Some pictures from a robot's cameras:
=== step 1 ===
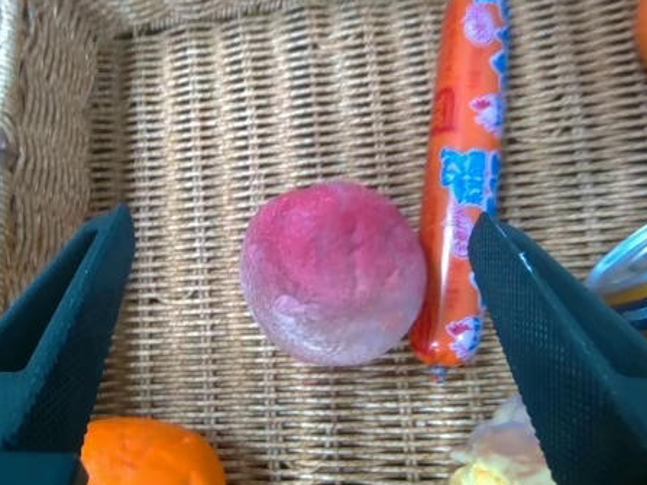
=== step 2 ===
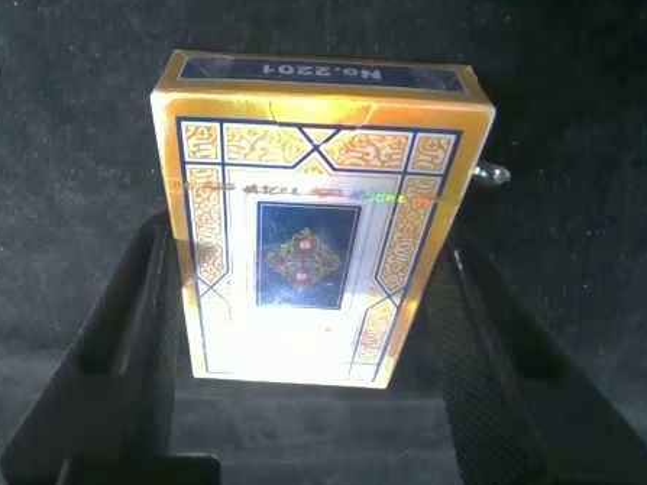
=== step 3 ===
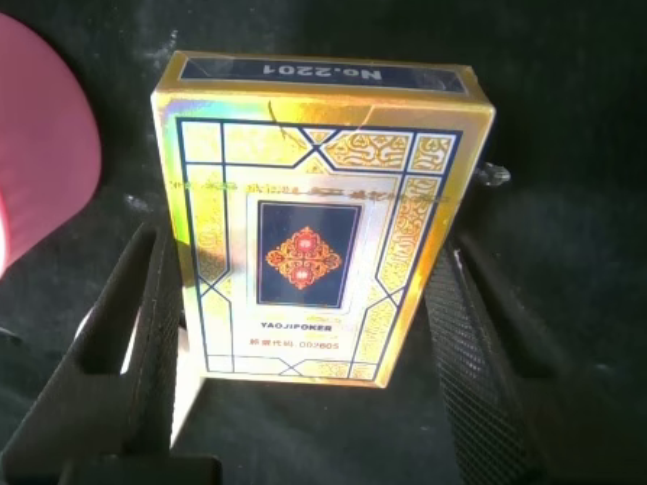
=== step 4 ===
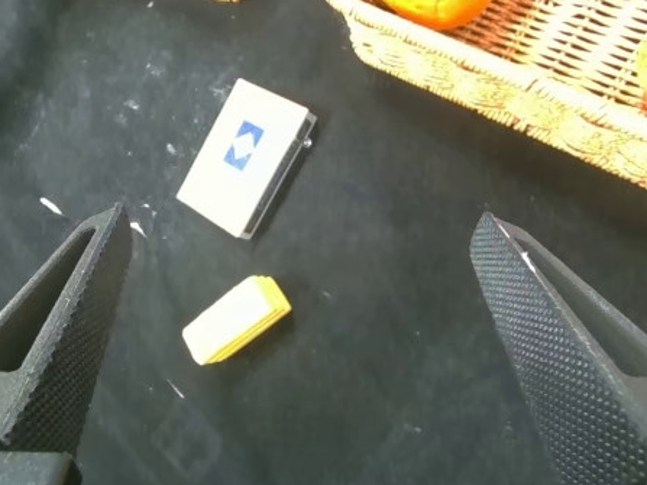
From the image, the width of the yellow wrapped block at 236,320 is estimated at 3.5 cm.
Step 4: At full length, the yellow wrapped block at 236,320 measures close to 7.2 cm.
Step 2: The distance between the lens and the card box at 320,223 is 11.2 cm.
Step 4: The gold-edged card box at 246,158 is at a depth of 32.8 cm.
